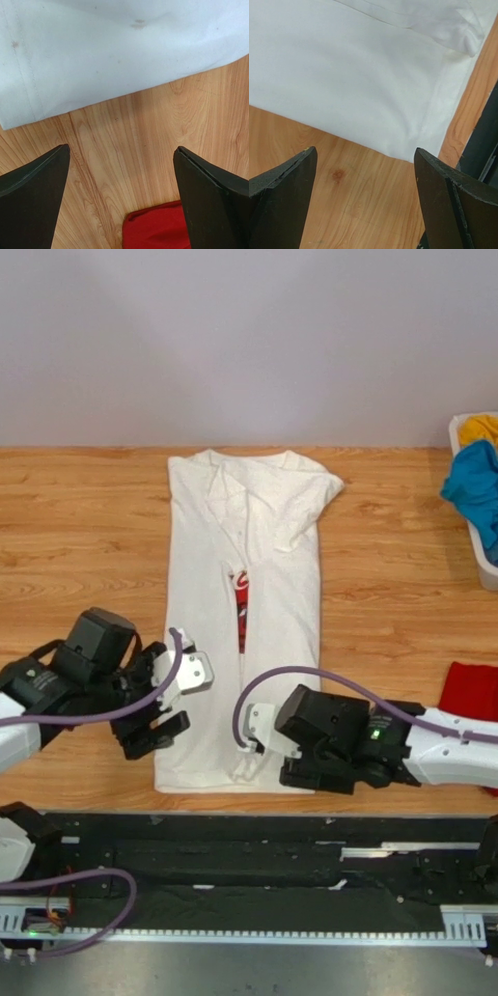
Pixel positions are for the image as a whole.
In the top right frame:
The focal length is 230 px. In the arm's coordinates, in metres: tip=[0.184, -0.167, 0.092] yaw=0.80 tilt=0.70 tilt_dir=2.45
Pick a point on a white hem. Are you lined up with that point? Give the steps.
White hem: pixel (350, 135)
Where the gripper would land, going straight down: (371, 130)
Gap right in the picture ≈ -0.023 m
Gap up in the picture ≈ -0.007 m
Picture right, in the arm's axes = (cos(yaw), sin(yaw)) = (cos(0.80), sin(0.80)) = (0.697, 0.717)
Picture up, in the arm's axes = (-sin(yaw), cos(yaw)) = (-0.717, 0.697)
Move = gap right × picture right + gap up × picture up = -0.023 × (0.697, 0.717) + (-0.007) × (-0.717, 0.697) = (-0.011, -0.021) m
Target = tip + move = (0.184, -0.167) + (-0.011, -0.021) = (0.173, -0.188) m
Distance to move = √((-0.011)² + (-0.021)²) = 0.024 m
Lined up (within 0.02 m)? 0.024 ≥ 0.02, so no
